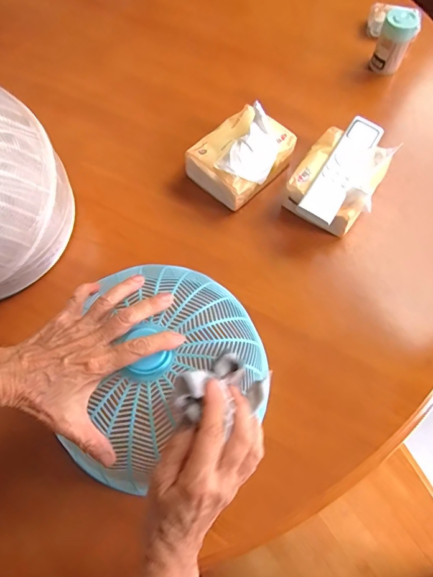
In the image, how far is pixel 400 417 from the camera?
0.461 m

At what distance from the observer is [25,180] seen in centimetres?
42.4

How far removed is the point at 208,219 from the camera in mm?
579

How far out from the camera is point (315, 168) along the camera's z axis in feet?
1.802

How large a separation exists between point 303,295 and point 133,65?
0.505 meters

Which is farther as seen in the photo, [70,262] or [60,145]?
[60,145]

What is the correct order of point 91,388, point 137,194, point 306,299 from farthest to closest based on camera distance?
point 137,194
point 306,299
point 91,388

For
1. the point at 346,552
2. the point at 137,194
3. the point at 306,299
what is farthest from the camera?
the point at 346,552

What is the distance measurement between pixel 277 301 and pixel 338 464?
0.638 ft

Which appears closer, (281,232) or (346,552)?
(281,232)

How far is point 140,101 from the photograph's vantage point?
26.83 inches

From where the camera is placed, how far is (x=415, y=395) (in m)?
0.471

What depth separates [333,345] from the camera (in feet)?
1.653

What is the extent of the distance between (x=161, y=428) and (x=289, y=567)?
457 millimetres

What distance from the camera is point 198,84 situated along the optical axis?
0.707 m

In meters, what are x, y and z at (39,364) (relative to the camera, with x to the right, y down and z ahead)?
(-0.146, 0.063, 0.352)

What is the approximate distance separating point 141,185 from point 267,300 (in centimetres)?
24.4

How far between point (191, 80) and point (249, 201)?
10.72 inches

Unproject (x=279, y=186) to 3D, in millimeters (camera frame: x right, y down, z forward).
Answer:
(91, -147, 611)

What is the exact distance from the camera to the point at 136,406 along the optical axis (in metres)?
0.374

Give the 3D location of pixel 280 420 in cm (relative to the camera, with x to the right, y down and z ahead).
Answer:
(7.0, 14.5, 46.6)

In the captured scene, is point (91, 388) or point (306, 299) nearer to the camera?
point (91, 388)

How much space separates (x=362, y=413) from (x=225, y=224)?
0.289 meters
